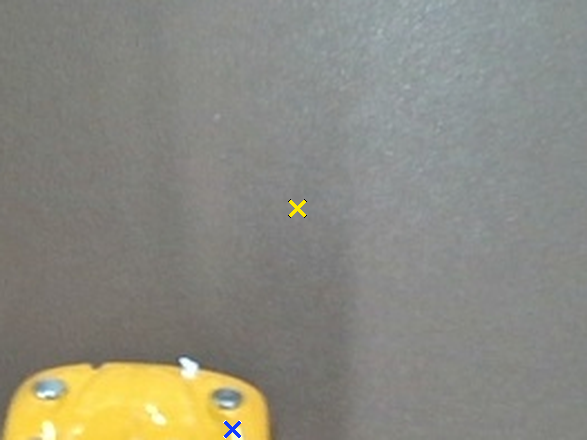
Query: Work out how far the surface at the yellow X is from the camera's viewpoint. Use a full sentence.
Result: The camera is separated from the surface at the yellow X by 16.2 centimeters.
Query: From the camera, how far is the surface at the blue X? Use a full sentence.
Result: The camera is separated from the surface at the blue X by 13.7 centimeters.
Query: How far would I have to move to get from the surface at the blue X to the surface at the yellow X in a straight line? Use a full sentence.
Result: Taking depth into account, the surface at the blue X and the surface at the yellow X are 4.5 centimeters apart.
